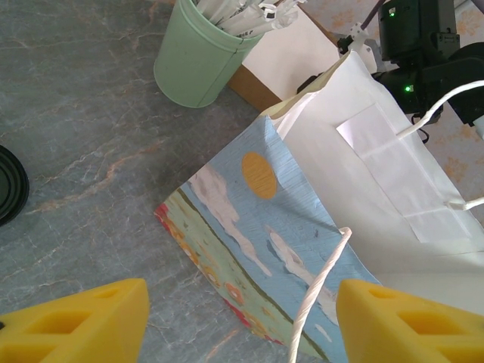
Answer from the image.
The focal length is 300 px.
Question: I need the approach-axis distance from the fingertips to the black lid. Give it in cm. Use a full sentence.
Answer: The forward offset of the black lid from the gripper's fingertips along the gripper's axis is 18.6 centimetres.

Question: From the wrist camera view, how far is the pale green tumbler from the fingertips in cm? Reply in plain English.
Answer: Straight-line range from the fingertips to the pale green tumbler: 31.9 centimetres.

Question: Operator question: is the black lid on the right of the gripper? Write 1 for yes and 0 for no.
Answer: 0

